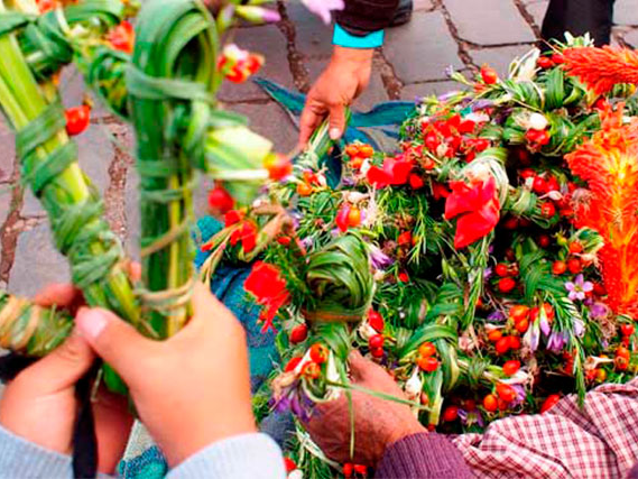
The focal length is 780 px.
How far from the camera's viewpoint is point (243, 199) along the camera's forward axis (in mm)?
557

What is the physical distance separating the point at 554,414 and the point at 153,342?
822 mm

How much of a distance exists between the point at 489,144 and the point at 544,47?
139 cm

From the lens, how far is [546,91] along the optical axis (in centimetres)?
145

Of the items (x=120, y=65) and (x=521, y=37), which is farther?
(x=521, y=37)

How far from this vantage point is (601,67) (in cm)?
138

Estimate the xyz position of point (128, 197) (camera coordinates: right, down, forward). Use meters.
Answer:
(-0.58, -0.13, 2.36)

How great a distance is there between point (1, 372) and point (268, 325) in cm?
52

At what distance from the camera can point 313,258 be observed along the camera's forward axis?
1.06 meters

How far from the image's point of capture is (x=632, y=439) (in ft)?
3.93

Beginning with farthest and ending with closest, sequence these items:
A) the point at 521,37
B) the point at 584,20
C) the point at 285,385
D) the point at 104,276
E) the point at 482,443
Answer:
the point at 521,37, the point at 584,20, the point at 482,443, the point at 285,385, the point at 104,276

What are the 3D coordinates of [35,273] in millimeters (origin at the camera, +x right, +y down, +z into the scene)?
(-788, 93, 2153)

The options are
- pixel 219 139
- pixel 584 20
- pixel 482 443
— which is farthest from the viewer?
pixel 584 20

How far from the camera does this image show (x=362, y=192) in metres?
1.49

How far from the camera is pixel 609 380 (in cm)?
133

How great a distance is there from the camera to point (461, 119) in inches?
57.9

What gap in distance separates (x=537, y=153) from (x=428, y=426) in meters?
0.54

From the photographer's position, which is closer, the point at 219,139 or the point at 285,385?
the point at 219,139

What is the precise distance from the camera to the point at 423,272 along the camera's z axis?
4.76ft

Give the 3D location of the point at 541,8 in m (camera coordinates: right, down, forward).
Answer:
(0.91, -0.95, 3.20)

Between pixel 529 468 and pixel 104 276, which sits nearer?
pixel 104 276

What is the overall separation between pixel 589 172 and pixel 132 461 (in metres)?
0.96

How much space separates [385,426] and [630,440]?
0.38m
